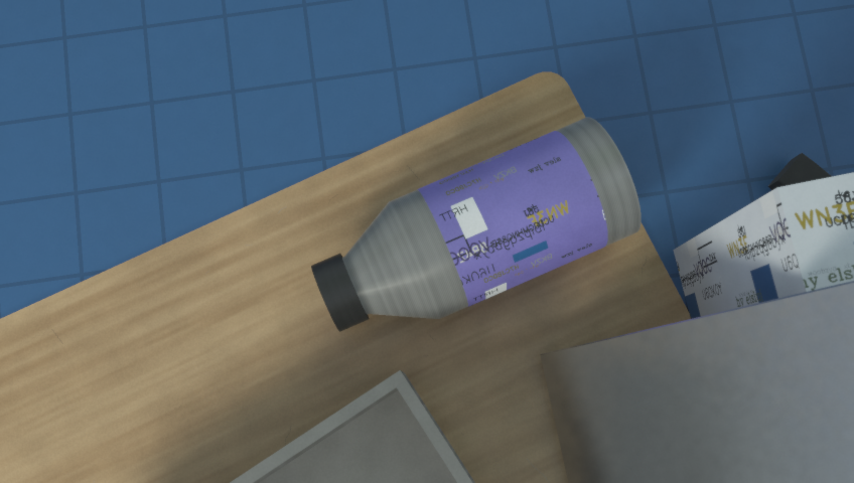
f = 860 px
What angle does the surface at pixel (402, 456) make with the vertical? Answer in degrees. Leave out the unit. 90
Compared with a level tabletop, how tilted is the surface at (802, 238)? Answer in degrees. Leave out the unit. 0
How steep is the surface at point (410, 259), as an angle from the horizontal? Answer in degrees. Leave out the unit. 27
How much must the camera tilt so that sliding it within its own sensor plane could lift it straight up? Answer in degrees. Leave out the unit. 80
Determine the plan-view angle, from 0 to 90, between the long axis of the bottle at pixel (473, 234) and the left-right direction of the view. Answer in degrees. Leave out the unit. 24
